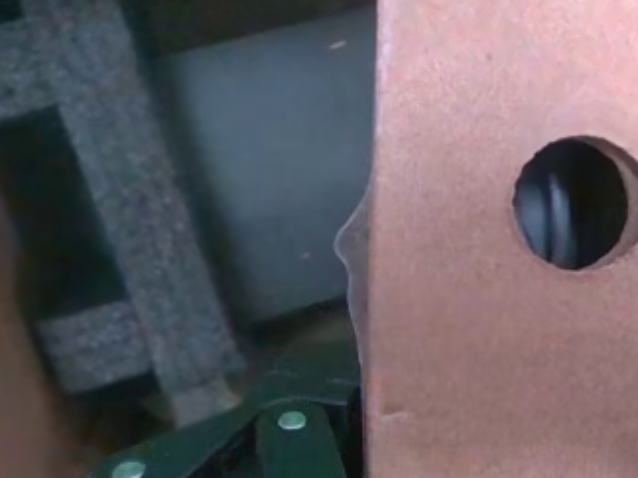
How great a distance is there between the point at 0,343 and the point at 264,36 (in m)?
0.230

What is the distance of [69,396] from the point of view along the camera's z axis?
0.468 metres

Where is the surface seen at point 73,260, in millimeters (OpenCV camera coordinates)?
(-133, 13, 511)

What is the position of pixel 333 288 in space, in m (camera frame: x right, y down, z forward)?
(0.011, 0.032, 0.551)

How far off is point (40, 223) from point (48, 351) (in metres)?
0.087

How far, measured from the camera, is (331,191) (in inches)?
21.33

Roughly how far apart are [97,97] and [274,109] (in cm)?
13.0

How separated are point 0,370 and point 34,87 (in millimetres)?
130

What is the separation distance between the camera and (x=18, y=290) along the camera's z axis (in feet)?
1.510

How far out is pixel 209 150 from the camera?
537mm

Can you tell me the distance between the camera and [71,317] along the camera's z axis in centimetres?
44.8

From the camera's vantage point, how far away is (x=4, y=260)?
0.457 m

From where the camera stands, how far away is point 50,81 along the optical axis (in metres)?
0.429

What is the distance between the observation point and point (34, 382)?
43.7 cm

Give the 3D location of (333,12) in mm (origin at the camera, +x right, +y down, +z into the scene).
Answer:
(11, -135, 529)

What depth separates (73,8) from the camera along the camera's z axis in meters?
0.425
